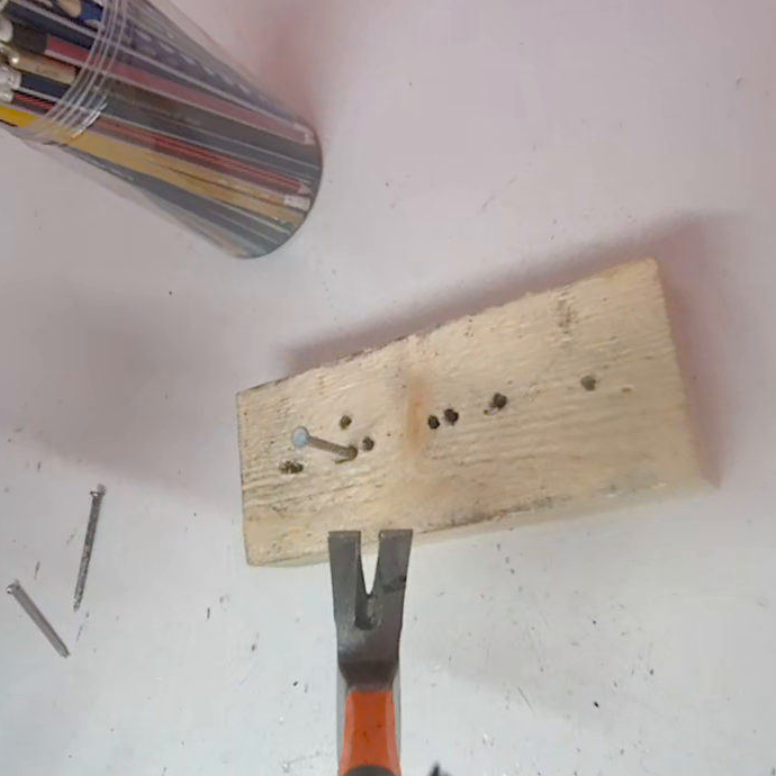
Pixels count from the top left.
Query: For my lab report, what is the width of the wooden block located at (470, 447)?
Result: 80 millimetres
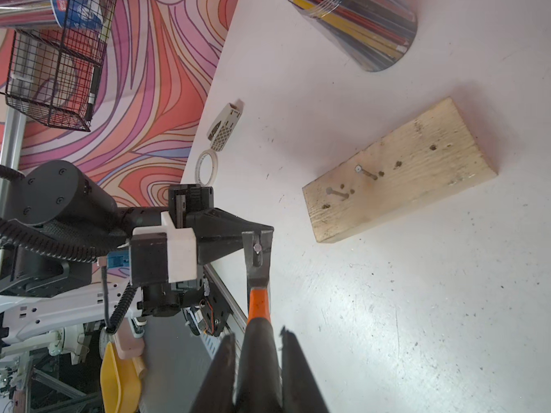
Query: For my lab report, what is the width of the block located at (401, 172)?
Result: 85 millimetres
